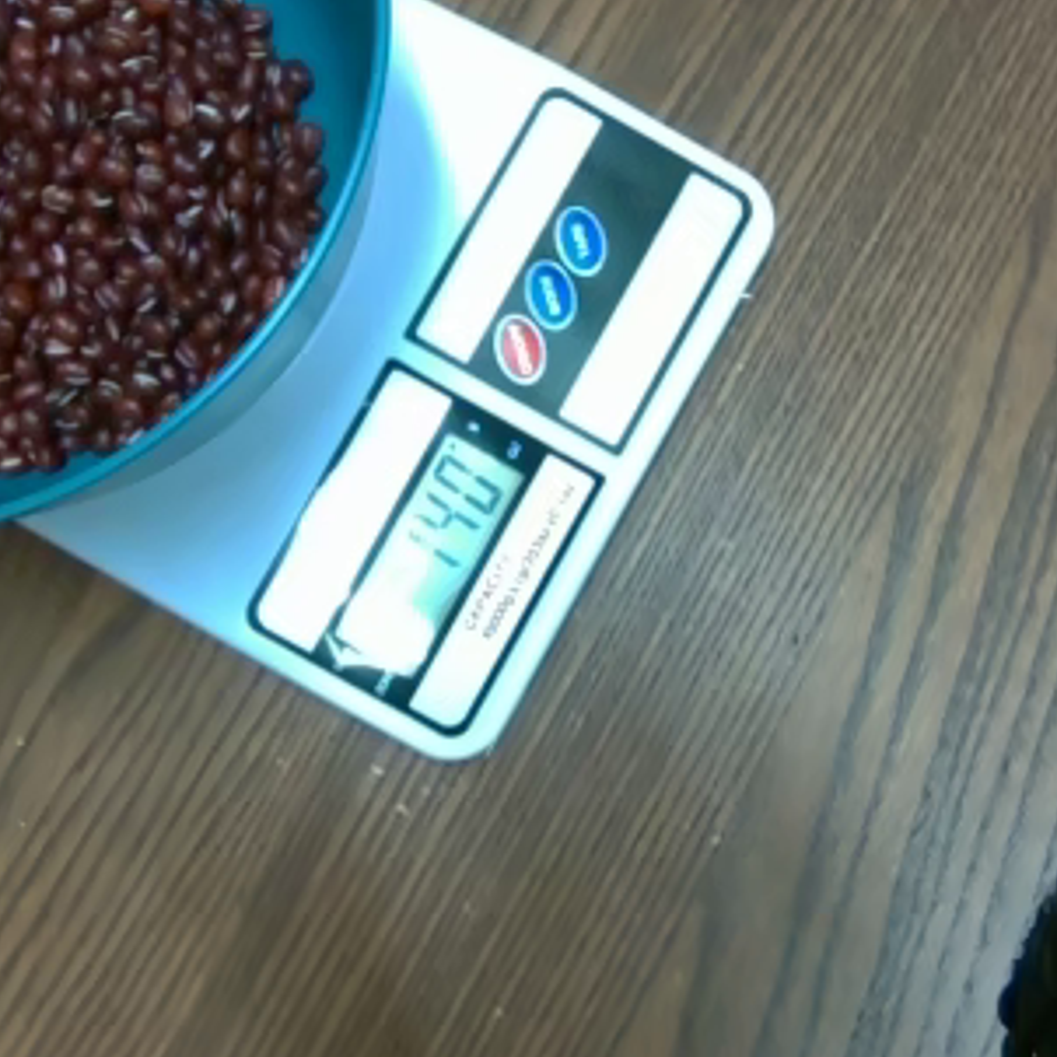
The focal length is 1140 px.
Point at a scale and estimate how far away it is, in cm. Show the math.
Position in the image: (369, 533)
Edge pixels: (249, 653), (580, 80)
Size in pixels = √((580 - 249)² + (653 - 80)²) = 662 px
Actual size ≈ 15.0 cm
Depth = focal length · actual size / size in pixels = 1140 · 15.0 / 662 = 25.8 cm
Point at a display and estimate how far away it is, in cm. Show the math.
Position in the image: (463, 498)
Edge pixels: (369, 663), (486, 452)
Size in pixels = √((486 - 369)² + (663 - 452)²) = 241 px
Actual size ≈ 5.4 cm
Depth = focal length · actual size / size in pixels = 1140 · 5.4 / 241 = 25.5 cm
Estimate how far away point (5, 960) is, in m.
0.26
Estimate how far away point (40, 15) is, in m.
0.23
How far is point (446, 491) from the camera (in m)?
0.25
